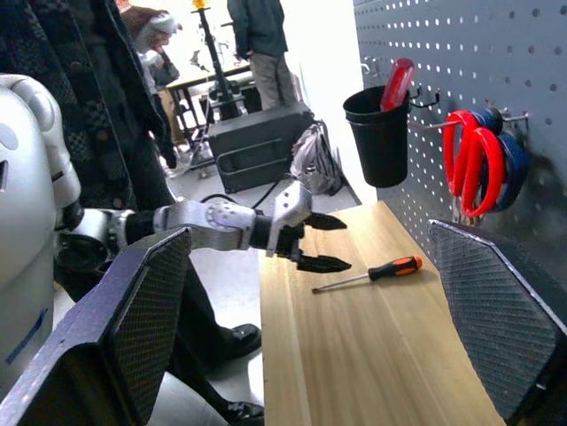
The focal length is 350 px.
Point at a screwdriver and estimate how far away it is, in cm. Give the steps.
Location: (408, 265)
Edges: (312, 289), (422, 262)
Size in the image = √((422 − 312)² + (289 − 262)²) = 113 px
True size ≈ 17.9 cm
Distance from the camera = focal length × true size / size in the image = 350 × 17.9 / 113 = 55.4 cm
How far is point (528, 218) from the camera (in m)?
0.30
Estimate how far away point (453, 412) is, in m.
0.35
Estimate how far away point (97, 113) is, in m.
0.60
